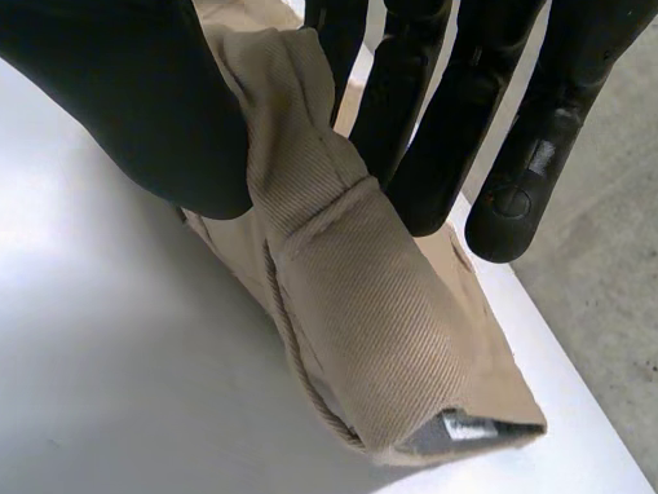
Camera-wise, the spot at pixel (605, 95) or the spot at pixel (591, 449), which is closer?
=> The spot at pixel (591, 449).
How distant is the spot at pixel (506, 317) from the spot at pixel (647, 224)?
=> Approx. 211 mm.
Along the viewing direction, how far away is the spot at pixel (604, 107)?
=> Approx. 644 mm.
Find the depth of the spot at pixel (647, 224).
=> Approx. 597 mm.
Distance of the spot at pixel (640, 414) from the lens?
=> Approx. 578 mm.
